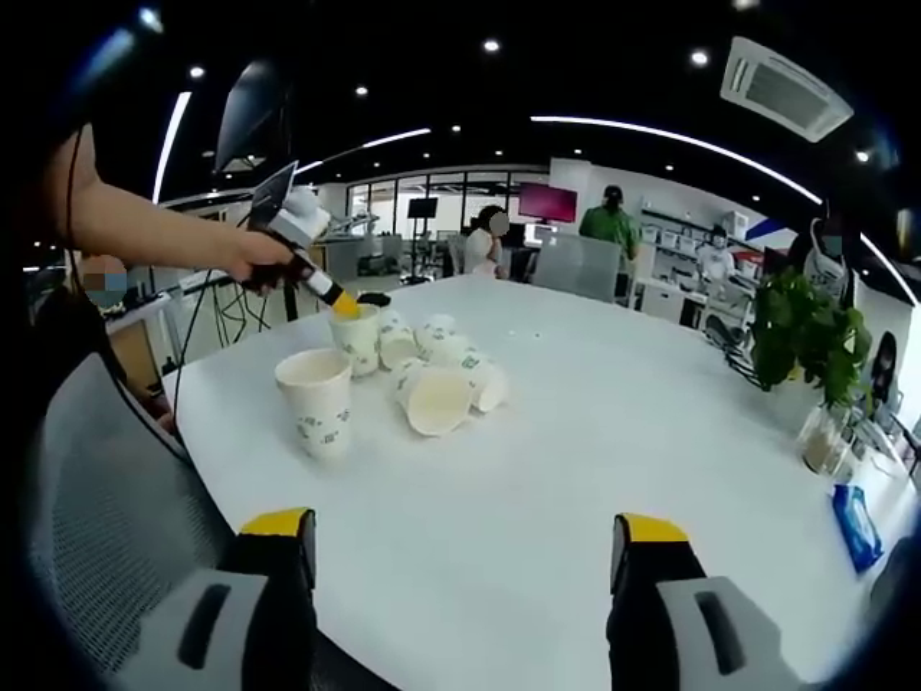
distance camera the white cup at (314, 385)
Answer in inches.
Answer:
9 inches
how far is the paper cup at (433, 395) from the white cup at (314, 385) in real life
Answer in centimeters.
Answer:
12 centimeters
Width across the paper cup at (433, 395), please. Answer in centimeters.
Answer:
8 centimeters
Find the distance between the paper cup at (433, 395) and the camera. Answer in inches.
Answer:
12 inches
